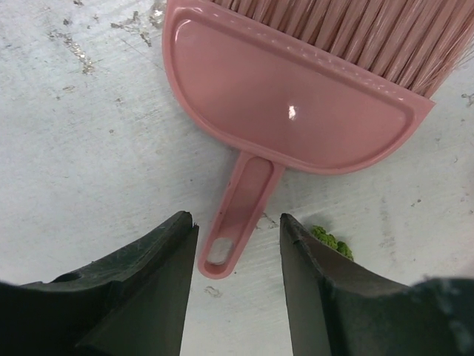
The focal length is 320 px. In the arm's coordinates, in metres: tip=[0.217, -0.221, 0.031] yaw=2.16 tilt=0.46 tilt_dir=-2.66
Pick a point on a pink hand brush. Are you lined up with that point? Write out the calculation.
Pink hand brush: pixel (306, 77)
Where the gripper would land: (234, 199)
Error right in the image ≈ 0.033 m
Error up in the image ≈ 0.060 m
Image right, in the arm's axes = (cos(yaw), sin(yaw)) = (cos(2.16), sin(2.16)) = (-0.556, 0.831)
Image up, in the arm's axes = (-sin(yaw), cos(yaw)) = (-0.831, -0.556)
Move = error right · image right + error up · image up = 0.033 · (-0.556, 0.831) + 0.060 · (-0.831, -0.556) = (-0.068, -0.006) m
Goal = tip + move = (0.217, -0.221) + (-0.068, -0.006) = (0.149, -0.227) m
Distance to move = √((-0.068)² + (-0.006)²) = 0.068 m
Lined up (within 0.02 m)? 0.068 ≥ 0.02, so no
